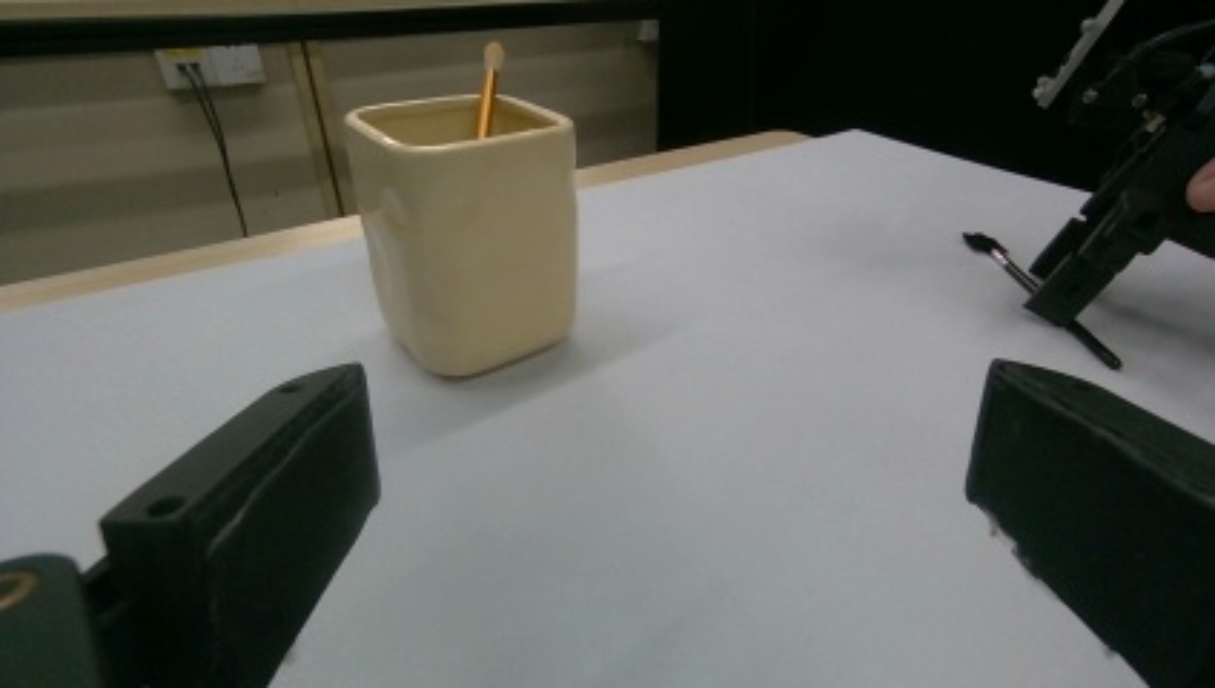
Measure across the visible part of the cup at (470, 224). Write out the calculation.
True size ≈ 13.5 cm
Endpoints: (455, 96), (487, 369)
Size in pixels = √((487 - 455)² + (369 - 96)²) = 275 px
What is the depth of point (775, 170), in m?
0.567
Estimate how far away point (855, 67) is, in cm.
126.1
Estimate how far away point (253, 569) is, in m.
0.061
